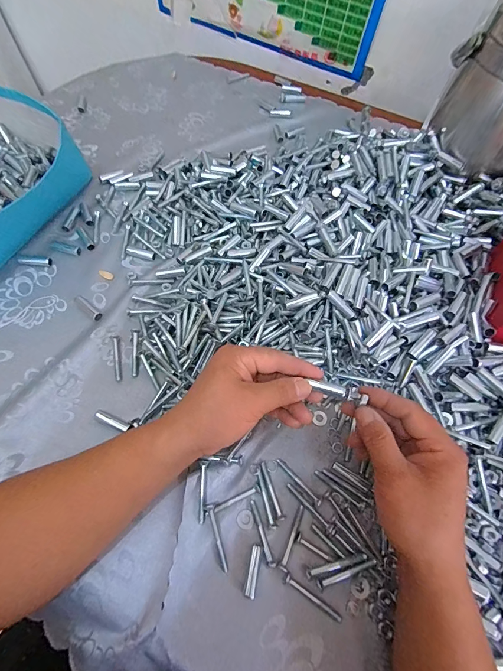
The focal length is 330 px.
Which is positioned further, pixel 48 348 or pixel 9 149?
pixel 9 149

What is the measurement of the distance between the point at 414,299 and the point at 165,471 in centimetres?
33.4

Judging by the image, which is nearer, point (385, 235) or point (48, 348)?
point (48, 348)

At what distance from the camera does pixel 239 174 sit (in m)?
0.50

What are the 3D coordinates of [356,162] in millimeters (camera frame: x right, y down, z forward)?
(160, -265, 507)

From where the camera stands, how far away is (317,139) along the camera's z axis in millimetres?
595

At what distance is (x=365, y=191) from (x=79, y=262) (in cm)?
42.1

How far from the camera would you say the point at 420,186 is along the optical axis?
0.50m

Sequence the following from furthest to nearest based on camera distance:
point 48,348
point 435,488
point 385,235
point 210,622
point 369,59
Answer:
point 369,59, point 385,235, point 48,348, point 210,622, point 435,488

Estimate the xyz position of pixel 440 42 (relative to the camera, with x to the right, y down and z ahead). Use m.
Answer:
(0.327, -0.505, 0.572)

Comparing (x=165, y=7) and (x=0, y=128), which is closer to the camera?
(x=0, y=128)

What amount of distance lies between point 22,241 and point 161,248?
0.595 feet

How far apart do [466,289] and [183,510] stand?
426mm

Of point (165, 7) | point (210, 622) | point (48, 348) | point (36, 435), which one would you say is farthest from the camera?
point (165, 7)

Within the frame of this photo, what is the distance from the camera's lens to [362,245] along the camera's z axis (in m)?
0.45

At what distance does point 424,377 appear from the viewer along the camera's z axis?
1.216ft

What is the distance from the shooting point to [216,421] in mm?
257

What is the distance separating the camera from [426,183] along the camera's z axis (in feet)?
1.68

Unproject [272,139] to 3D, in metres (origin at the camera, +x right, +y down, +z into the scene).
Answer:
(0.037, -0.350, 0.592)

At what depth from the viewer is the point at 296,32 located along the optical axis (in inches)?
25.11

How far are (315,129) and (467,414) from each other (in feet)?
1.77

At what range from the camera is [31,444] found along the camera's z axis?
33.2cm

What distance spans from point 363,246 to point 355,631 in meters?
0.41
